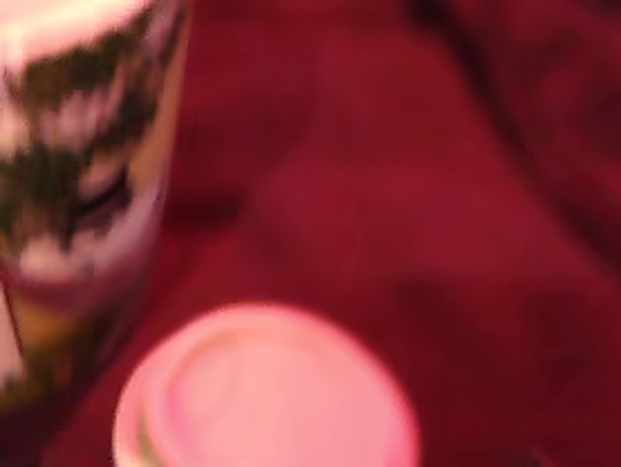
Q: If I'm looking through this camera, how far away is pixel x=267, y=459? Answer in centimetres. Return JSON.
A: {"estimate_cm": 11.7}
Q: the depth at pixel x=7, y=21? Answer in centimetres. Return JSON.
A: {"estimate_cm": 17.8}
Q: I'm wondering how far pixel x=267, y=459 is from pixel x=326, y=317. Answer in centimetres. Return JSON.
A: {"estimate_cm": 6.8}
